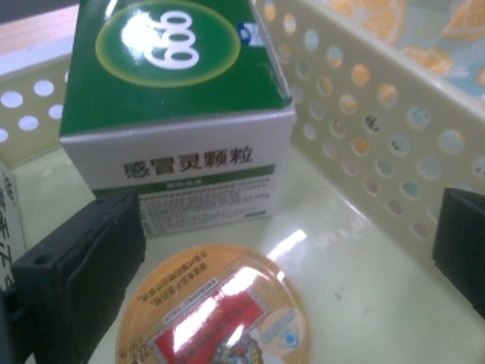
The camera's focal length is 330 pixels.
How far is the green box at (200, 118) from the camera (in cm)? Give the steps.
True size ≈ 7.6 cm
Endpoints: (62, 118), (294, 118)
Size in the image = 294 − 62 = 232 px
Distance = focal length × true size ÷ size in the image = 330 × 7.6 ÷ 232 = 10.8 cm
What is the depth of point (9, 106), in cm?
16.1
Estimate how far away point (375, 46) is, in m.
0.13
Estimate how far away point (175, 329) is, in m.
0.12
